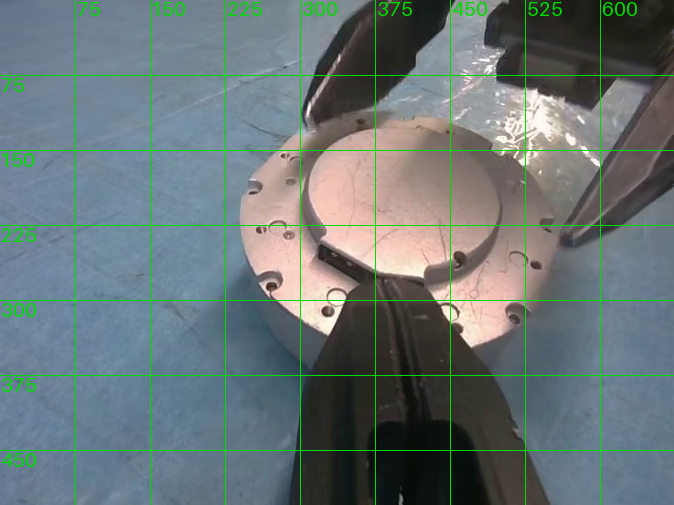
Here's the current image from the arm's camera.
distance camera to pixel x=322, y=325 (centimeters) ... 10.0
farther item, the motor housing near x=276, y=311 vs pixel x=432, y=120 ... pixel x=432, y=120
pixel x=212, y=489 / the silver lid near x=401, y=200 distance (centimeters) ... 9.0
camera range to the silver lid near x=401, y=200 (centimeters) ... 11.3
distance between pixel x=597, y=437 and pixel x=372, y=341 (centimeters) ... 9.5
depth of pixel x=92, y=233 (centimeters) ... 16.5
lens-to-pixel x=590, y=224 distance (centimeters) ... 8.9
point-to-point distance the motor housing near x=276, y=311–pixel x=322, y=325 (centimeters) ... 1.4
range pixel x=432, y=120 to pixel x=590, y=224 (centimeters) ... 6.9
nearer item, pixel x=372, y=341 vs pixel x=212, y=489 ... pixel x=372, y=341
